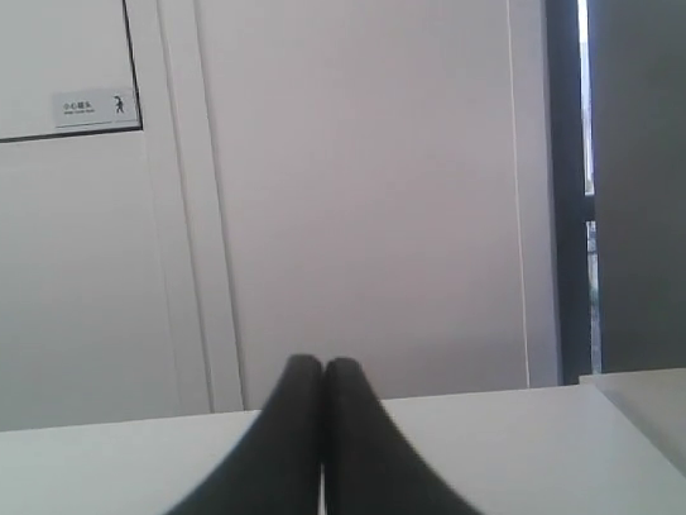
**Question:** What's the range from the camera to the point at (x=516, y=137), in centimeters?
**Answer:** It's 101.8 cm away.

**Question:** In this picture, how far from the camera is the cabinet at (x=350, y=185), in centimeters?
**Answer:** It's 104.4 cm away.

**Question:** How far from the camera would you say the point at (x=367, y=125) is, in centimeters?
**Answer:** Roughly 102.6 cm.

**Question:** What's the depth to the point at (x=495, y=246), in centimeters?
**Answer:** 104.5 cm, roughly.

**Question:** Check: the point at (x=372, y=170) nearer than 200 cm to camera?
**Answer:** Yes.

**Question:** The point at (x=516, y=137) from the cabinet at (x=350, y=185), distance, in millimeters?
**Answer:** approx 279 mm

